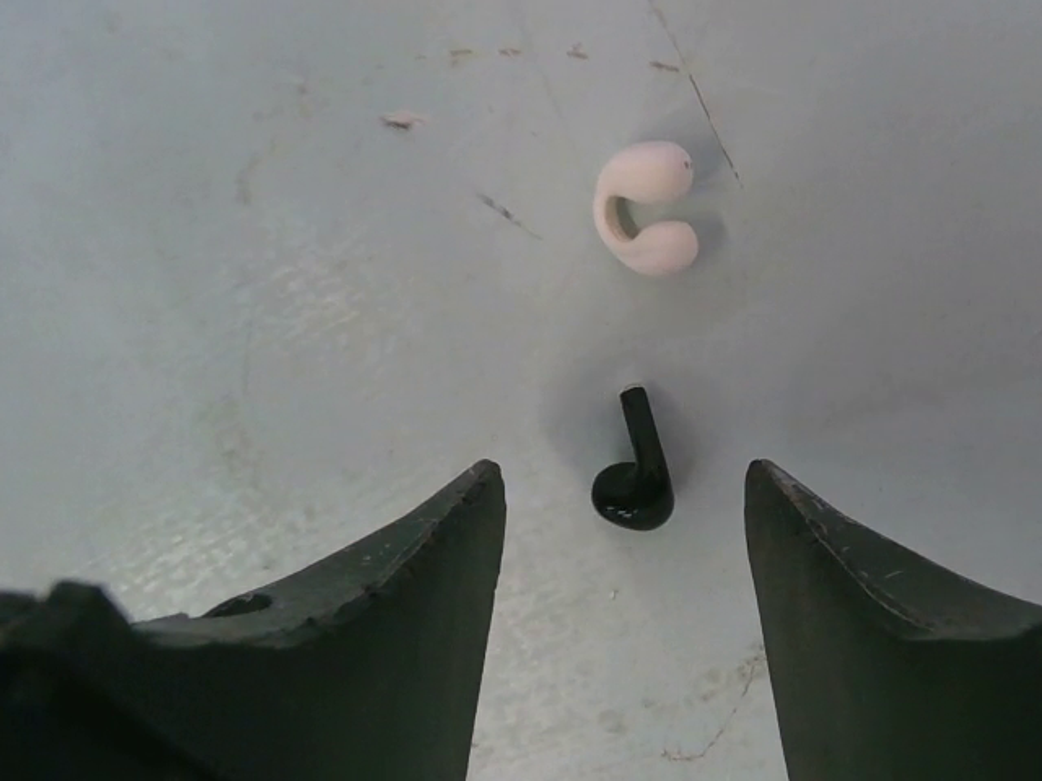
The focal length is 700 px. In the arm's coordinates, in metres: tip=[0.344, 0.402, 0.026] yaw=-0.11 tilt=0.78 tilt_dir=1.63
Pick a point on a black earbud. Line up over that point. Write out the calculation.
Black earbud: pixel (630, 495)
Going straight down, the gripper lands at: (627, 466)
Gap right in the image ≈ 0.002 m
Gap up in the image ≈ -0.006 m
Image right, in the arm's axes = (cos(yaw), sin(yaw)) = (cos(-0.11), sin(-0.11)) = (0.994, -0.110)
Image up, in the arm's axes = (-sin(yaw), cos(yaw)) = (0.110, 0.994)
Move = gap right × image right + gap up × image up = 0.002 × (0.994, -0.110) + (-0.006) × (0.110, 0.994) = (0.001, -0.006) m
Target = tip + move = (0.344, 0.402) + (0.001, -0.006) = (0.345, 0.396) m
Distance to move = √(0.001² + (-0.006)²) = 0.006 m
Lined up already (within 0.02 m)? 0.006 < 0.02, so yes
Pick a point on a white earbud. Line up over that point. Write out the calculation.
White earbud: pixel (650, 174)
Going straight down, the gripper lands at: (627, 466)
Gap right in the image ≈ 0.007 m
Gap up in the image ≈ 0.062 m
Image right, in the arm's axes = (cos(yaw), sin(yaw)) = (cos(-0.11), sin(-0.11)) = (0.994, -0.110)
Image up, in the arm's axes = (-sin(yaw), cos(yaw)) = (0.110, 0.994)
Move = gap right × image right + gap up × image up = 0.007 × (0.994, -0.110) + 0.062 × (0.110, 0.994) = (0.014, 0.061) m
Target = tip + move = (0.344, 0.402) + (0.014, 0.061) = (0.358, 0.463) m
Distance to move = √(0.014² + 0.061²) = 0.063 m
Lined up already (within 0.02 m)? 0.063 ≥ 0.02, so no
